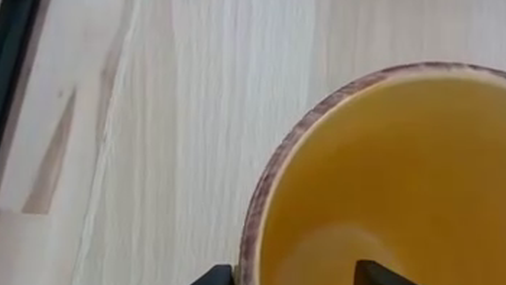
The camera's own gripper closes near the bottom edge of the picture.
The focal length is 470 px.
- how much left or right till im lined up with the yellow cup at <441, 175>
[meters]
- right 0.042 m
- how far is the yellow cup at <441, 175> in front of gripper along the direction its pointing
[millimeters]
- roughly 26 mm
